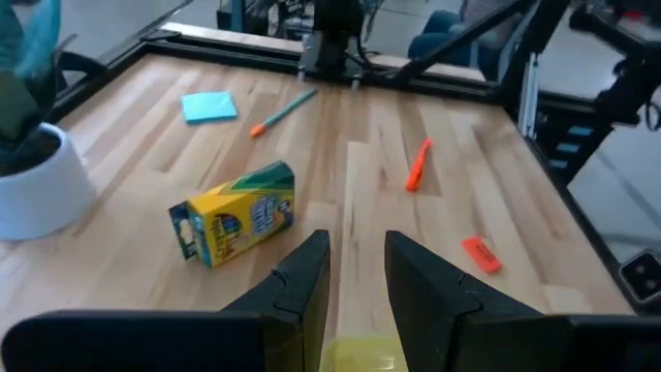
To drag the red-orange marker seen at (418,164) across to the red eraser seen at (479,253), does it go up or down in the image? Down.
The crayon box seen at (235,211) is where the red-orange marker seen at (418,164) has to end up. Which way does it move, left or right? Left.
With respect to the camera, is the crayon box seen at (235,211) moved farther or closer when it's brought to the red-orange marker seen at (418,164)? Farther.
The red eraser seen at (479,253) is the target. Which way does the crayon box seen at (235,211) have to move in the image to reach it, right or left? Right.
